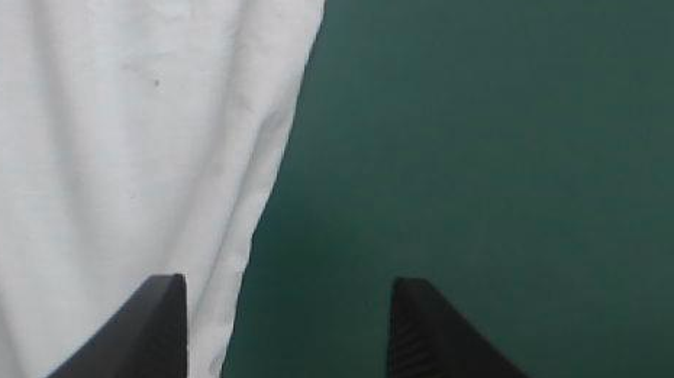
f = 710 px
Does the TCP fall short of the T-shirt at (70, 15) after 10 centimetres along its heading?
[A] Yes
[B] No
A
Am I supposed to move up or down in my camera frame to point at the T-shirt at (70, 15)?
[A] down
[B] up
B
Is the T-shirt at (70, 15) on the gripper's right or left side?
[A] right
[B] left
B
